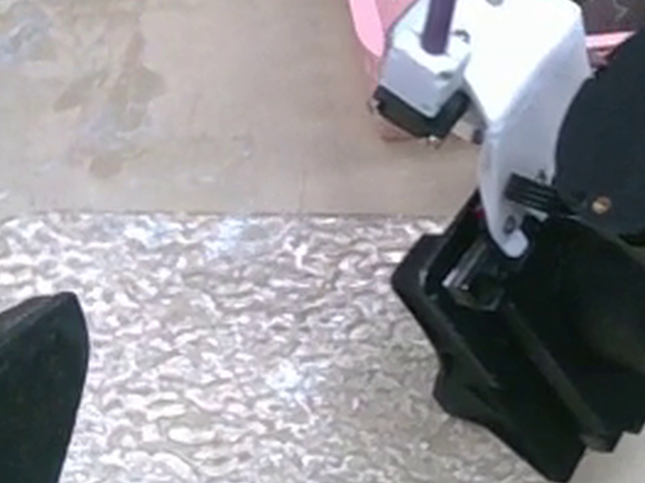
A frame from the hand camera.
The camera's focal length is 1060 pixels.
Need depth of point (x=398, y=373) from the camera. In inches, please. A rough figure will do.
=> Somewhere near 18 in.
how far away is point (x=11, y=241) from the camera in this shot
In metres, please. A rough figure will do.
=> Estimated at 0.46 m.
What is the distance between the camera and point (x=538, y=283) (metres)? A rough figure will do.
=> I'd say 0.32 m.
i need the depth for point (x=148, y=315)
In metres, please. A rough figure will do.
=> 0.45 m or so.
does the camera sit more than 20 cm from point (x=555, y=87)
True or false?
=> true
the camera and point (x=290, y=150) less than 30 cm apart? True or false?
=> false
